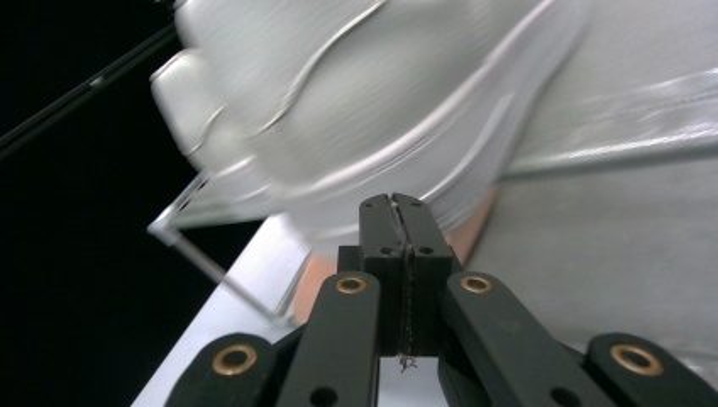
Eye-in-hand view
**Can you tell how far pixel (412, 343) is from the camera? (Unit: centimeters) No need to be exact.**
8

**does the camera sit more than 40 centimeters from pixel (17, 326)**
Yes.

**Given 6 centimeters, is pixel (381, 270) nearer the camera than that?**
No.

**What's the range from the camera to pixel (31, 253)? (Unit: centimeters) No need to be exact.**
89

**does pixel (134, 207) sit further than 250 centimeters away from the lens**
No.

